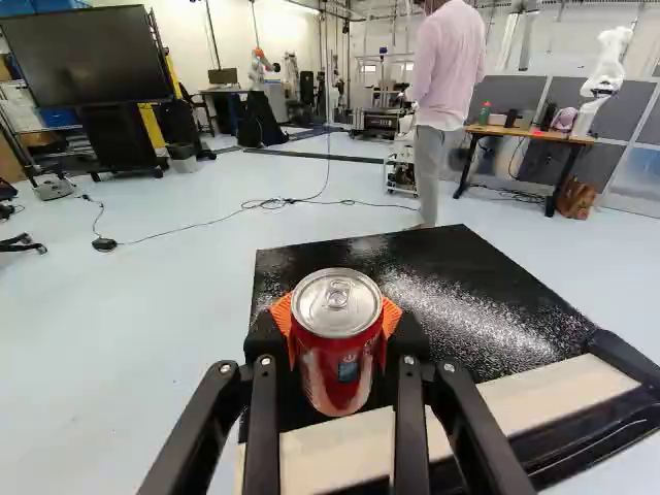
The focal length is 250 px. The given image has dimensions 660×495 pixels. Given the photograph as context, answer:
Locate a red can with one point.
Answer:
(335,352)

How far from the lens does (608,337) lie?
0.30 m

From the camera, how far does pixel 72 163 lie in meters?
3.60

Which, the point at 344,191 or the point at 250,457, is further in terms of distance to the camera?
the point at 344,191

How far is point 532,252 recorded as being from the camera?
1.94 metres

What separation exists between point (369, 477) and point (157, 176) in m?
4.36

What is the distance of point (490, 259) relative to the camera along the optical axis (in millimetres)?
469

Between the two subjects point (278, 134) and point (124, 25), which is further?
point (278, 134)

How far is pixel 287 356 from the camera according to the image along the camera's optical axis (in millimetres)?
138

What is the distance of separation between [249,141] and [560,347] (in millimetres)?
5815

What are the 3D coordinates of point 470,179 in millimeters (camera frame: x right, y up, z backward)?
(1711, 1038, -3236)

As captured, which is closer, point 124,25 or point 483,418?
point 483,418

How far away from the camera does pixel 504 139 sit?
2856mm

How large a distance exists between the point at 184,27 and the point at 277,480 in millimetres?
7388

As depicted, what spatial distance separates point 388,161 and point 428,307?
290.1 cm

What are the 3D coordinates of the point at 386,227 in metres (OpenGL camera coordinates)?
(0.421, 0.290, -2.282)

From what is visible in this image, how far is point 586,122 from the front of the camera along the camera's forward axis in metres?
2.09

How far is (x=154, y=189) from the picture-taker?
10.107 feet
